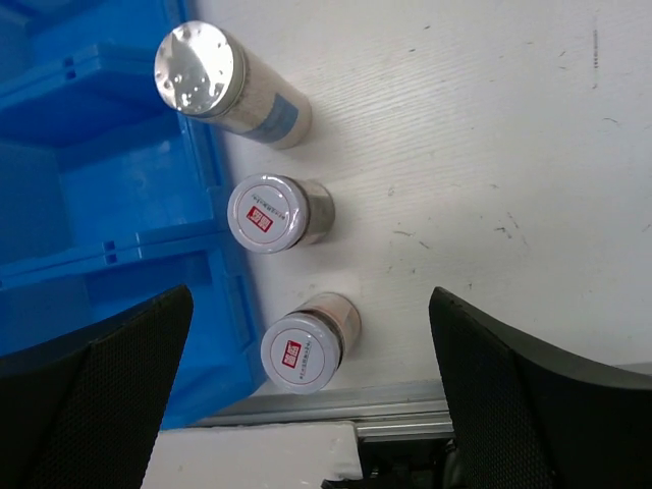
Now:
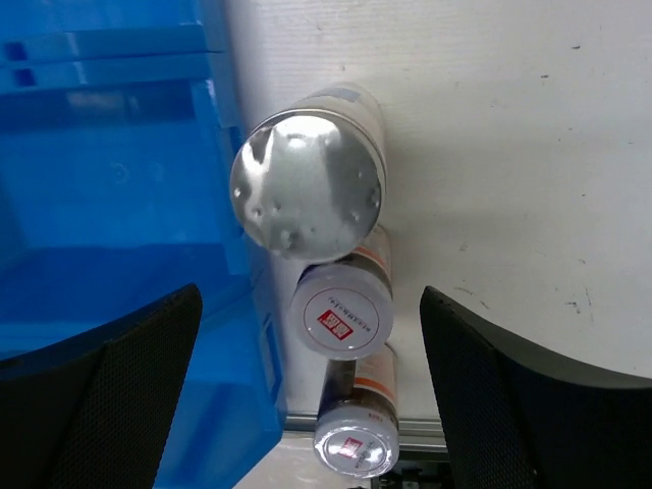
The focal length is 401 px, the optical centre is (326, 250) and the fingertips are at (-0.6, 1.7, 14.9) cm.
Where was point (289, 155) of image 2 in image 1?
[182, 44]
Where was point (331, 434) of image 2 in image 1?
[275, 335]
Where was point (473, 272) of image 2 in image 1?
[405, 213]
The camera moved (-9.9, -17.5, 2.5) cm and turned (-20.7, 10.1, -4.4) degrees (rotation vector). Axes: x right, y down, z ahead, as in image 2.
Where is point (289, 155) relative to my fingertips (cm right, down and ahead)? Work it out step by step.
Match in image 1: (182, 44)
Lens distortion: small
Without the rotation = (182, 44) rotated by (20.7, -10.1, 4.4) degrees = (56, -255)
Disparity in y = -255 − 155 = -410 px
Pixels from centre = -255 − 250 = -505 px
Depth = (focal length × move down − pixels from centre × move ahead) / disparity = (401 × (-17.5) − (-505) × 2.5) / (-410) = (-7017.5 − (-1262.5)) / (-410) = -5755 / (-410) = 14.0 cm
Right of the camera = (x − centre x) × depth / focal length = (289 − 326) × 14.0 / 401 = -1.3 cm
Down from the camera = (y − centre y) × depth / focal length = (155 − 250) × 14.0 / 401 = -3.3 cm
From the fingertips = (right, down, depth) − fingertips = (-1.3, -3.3, 14.0) − (-0.6, 1.7, 14.9) = (-0.7, -5.0, -0.9) cm
Would the fingertips close on that exact spot? no
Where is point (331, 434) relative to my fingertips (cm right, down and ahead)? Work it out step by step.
Match in image 1: (275, 335)
Lens distortion: small
Without the rotation = (275, 335) rotated by (20.7, -10.1, 4.4) degrees = (200, 181)
Disparity in y = 181 − 434 = -253 px
Pixels from centre = 181 − 250 = -69 px
Depth = (focal length × move down − pixels from centre × move ahead) / disparity = (401 × (-17.5) − (-69) × 2.5) / (-253) = (-7017.5 − (-172.5)) / (-253) = -6845 / (-253) = 27.1 cm
Right of the camera = (x − centre x) × depth / focal length = (331 − 326) × 27.1 / 401 = 0.3 cm
Down from the camera = (y − centre y) × depth / focal length = (434 − 250) × 27.1 / 401 = 12.4 cm
From the fingertips = (right, down, depth) − fingertips = (0.3, 12.4, 27.1) − (-0.6, 1.7, 14.9) = (0.9, 10.7, 12.2) cm
Would the fingertips close on that exact spot? no
